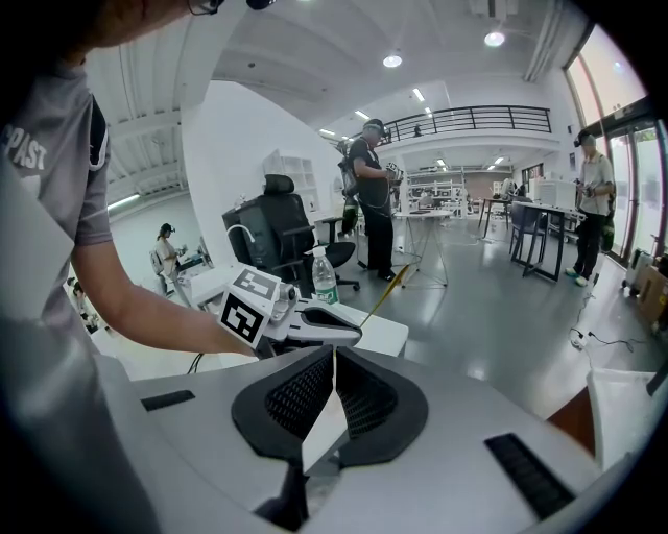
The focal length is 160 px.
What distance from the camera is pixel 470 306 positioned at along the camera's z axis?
100.1cm

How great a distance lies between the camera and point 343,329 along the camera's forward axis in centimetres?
21.6

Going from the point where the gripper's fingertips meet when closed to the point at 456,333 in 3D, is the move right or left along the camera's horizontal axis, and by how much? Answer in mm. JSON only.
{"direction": "right", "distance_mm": 800}

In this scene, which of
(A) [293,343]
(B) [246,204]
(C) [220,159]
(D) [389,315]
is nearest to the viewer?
(A) [293,343]

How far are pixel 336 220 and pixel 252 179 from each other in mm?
1880

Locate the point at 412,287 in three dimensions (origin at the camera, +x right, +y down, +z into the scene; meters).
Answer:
(0.740, 0.178, 1.402)

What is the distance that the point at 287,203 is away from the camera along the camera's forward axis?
1332 millimetres

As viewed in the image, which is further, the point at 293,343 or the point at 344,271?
the point at 344,271

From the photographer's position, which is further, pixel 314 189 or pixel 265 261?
pixel 314 189

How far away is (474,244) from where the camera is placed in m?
2.079

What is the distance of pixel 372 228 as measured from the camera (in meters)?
1.356

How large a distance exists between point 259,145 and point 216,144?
2.552 ft

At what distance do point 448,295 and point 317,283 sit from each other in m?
1.281

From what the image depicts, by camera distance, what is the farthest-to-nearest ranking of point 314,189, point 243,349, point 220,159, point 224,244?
point 314,189 → point 220,159 → point 224,244 → point 243,349

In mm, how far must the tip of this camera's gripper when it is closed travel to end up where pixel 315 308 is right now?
141

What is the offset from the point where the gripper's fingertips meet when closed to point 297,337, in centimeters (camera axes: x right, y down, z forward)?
(-4.0, 3.5, 8.2)

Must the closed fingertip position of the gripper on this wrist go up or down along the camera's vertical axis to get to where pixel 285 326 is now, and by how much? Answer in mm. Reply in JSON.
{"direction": "down", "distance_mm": 23}

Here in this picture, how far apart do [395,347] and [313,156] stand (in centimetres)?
393.4

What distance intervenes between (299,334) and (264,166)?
3.072 metres

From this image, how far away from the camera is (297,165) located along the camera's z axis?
259.9cm

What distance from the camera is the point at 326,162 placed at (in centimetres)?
343.1

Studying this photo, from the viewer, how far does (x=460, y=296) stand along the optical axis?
1122 mm

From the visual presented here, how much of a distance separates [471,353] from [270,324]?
1.087 metres

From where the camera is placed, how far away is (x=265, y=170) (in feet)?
7.771

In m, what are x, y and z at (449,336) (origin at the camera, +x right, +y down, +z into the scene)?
(0.730, 0.433, 0.830)

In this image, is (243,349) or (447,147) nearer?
(243,349)

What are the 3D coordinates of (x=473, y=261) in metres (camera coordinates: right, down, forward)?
(1.748, -0.094, 1.611)
